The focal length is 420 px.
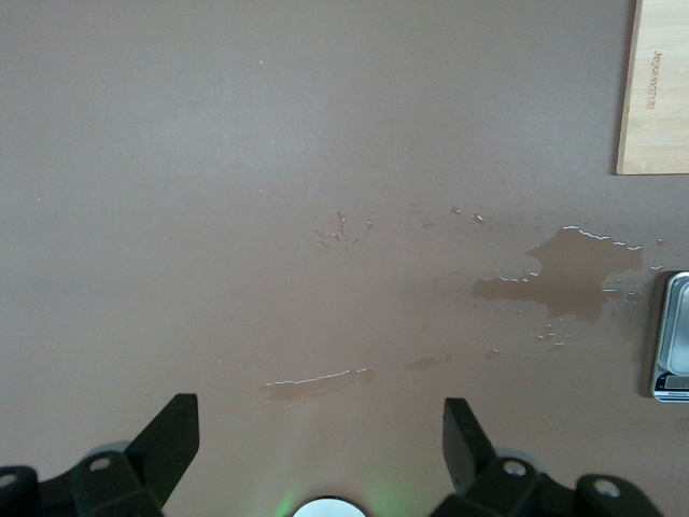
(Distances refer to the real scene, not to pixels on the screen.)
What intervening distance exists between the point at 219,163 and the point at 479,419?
22.47 inches

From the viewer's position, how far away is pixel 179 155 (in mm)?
607

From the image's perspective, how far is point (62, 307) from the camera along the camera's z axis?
0.671 meters

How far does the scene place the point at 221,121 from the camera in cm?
59.3

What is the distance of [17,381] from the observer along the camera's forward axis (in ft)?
2.312

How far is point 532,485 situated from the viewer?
9.8 cm

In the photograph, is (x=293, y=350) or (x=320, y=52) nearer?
(x=320, y=52)

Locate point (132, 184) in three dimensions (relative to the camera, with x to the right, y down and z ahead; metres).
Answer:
(-0.321, -0.117, 0.620)

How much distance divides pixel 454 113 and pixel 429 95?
0.044 m

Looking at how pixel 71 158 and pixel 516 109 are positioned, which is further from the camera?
pixel 71 158

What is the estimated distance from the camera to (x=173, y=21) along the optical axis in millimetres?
567

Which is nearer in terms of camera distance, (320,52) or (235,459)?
(320,52)

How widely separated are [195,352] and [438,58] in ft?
1.880

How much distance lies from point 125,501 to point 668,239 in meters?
0.724

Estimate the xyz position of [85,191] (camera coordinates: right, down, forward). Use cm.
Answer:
(-39.7, -10.9, 62.6)

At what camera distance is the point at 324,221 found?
617mm

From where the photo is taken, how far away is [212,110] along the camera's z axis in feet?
1.938

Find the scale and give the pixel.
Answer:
(674, 339)
